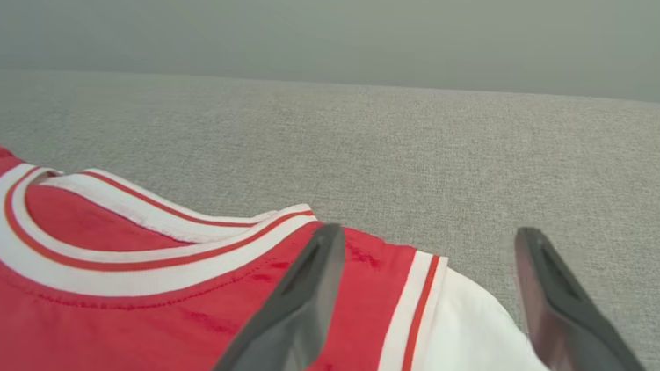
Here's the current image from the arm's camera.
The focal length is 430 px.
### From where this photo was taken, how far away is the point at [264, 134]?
roughly 316 mm

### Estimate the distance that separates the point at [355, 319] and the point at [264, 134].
roughly 172 mm

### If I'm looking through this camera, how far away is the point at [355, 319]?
roughly 181 mm

